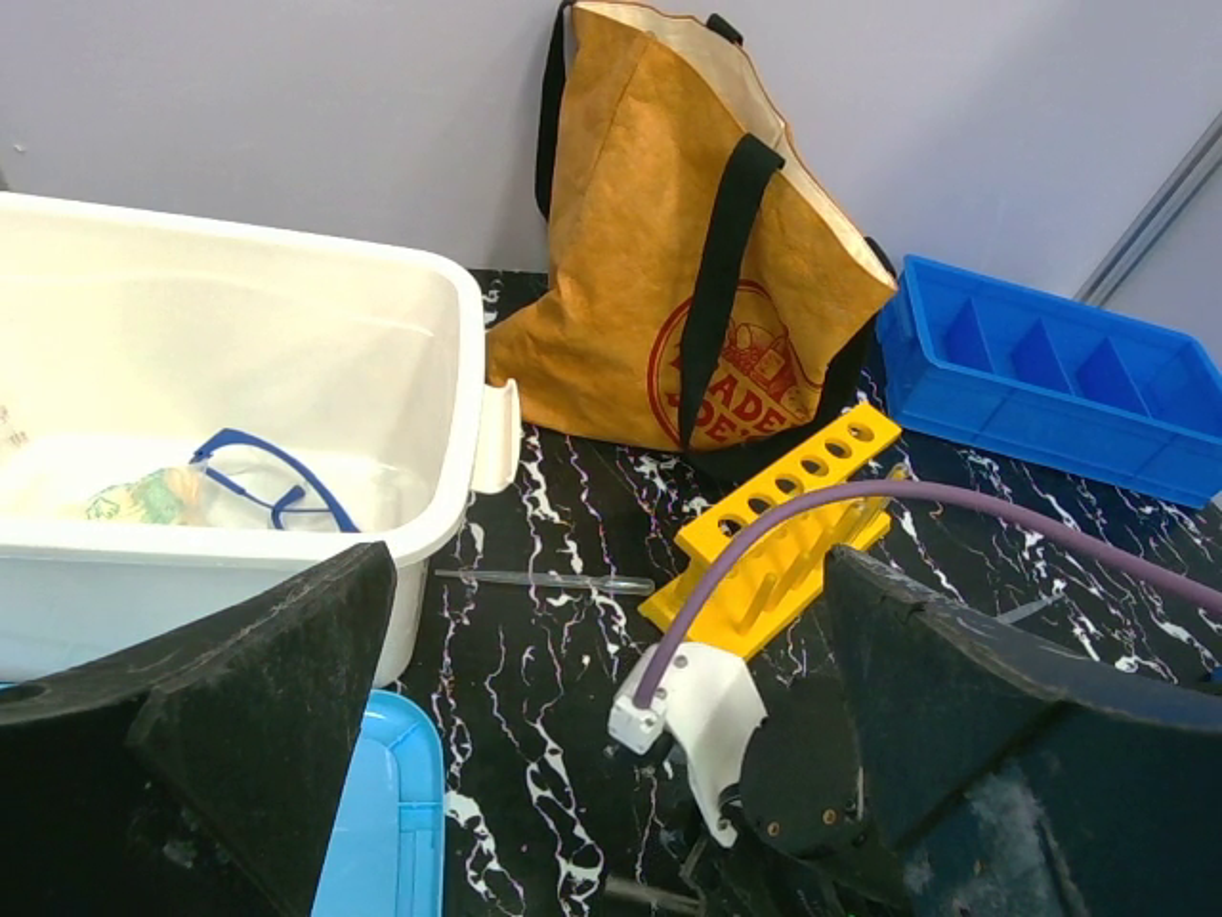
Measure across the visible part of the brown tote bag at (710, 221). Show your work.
Physical span: about 30.3 cm
Edge pixels: (663, 448), (746, 53)
Span in pixels = sqrt((746 - 663)^2 + (448 - 53)^2) = 404 px
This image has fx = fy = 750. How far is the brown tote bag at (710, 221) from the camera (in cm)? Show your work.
Distance = focal length * physical span / span in pixels = 750 * 30.3 / 404 = 56.2 cm
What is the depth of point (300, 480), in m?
0.518
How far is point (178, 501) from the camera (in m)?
0.459
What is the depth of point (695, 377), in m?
0.555
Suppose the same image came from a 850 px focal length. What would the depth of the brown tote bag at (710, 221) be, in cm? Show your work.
Distance = focal length * physical span / span in pixels = 850 * 30.3 / 404 = 63.8 cm
